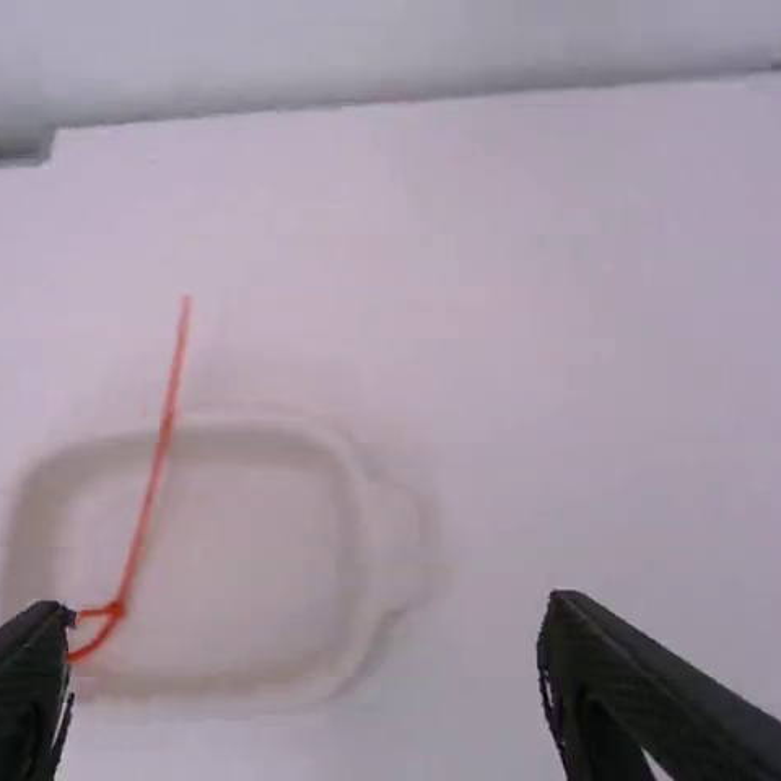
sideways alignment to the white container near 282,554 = left by 0.014 m
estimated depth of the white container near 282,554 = 0.348 m
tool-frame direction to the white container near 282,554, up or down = down
